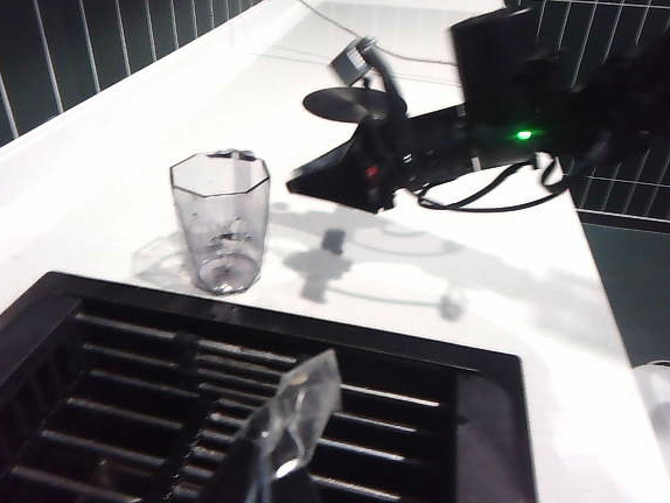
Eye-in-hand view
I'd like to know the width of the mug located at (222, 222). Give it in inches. around 2.7 inches
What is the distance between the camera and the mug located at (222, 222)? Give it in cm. around 41.3 centimetres
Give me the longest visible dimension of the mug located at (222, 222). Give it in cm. around 12.2 centimetres
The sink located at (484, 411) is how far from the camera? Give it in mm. around 355 millimetres
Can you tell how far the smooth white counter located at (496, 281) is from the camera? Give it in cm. around 48.5 centimetres
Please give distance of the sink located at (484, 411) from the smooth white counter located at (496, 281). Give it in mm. around 157 millimetres
